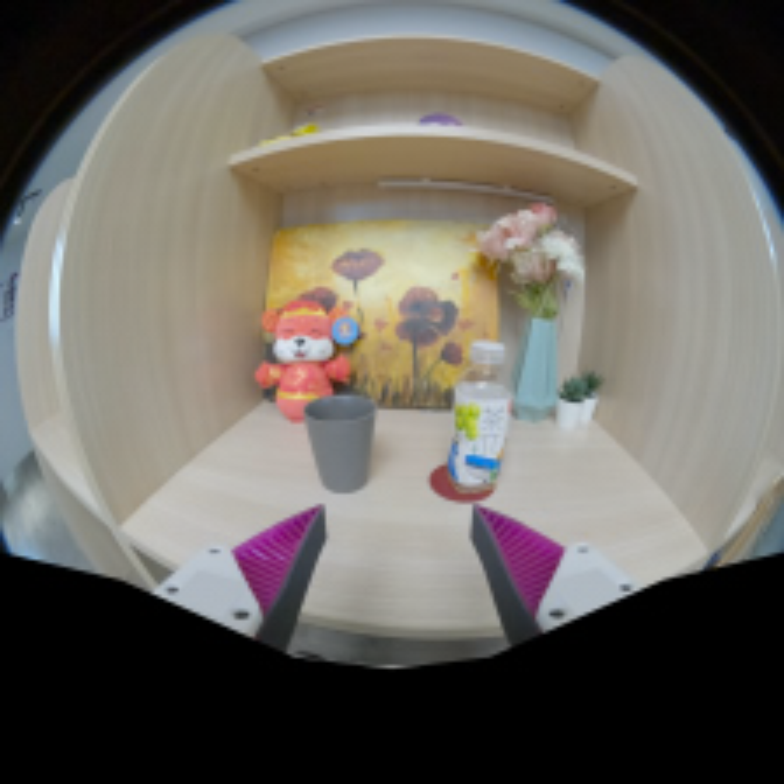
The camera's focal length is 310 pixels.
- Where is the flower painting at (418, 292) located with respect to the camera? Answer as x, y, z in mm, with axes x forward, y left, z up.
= (589, -50, 197)
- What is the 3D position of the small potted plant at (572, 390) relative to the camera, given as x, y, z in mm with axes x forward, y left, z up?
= (519, -346, 1)
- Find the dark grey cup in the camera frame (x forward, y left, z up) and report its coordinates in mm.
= (317, 58, -36)
